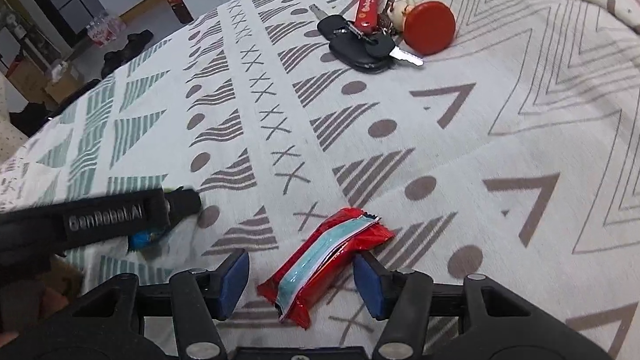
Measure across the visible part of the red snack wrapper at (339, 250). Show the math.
Real size ≈ 6.7 cm
Opposite edges: (278, 312), (375, 215)
Apparent size = √((375 - 278)² + (312 - 215)²) = 137 px
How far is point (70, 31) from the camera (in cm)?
240.1
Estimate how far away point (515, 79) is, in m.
0.17
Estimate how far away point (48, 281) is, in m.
0.18
